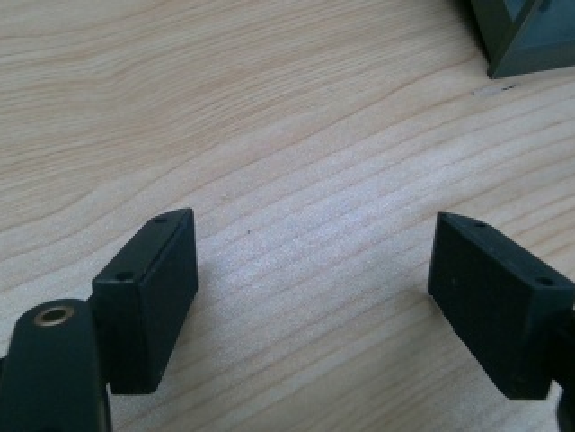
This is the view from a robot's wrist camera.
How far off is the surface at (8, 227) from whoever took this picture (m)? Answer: Approximately 0.116 m.
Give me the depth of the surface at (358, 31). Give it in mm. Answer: 168 mm from the camera.
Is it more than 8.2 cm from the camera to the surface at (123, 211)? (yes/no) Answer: Yes.
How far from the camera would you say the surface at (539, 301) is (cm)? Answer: The depth is 6.4 cm.
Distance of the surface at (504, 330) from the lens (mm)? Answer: Roughly 71 mm from the viewpoint.
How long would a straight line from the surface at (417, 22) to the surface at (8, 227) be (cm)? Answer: It comes to 17.8 cm.
